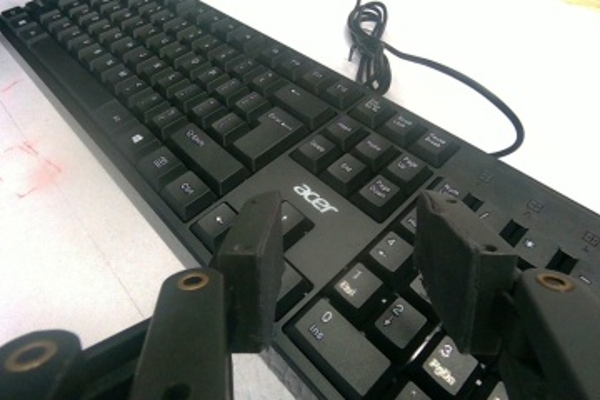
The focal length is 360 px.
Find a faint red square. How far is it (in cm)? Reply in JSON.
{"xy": [17, 169], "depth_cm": 20.0}
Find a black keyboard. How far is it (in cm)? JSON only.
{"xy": [224, 120], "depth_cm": 18.6}
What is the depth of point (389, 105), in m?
0.187
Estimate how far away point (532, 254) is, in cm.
13.3
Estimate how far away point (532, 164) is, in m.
0.195
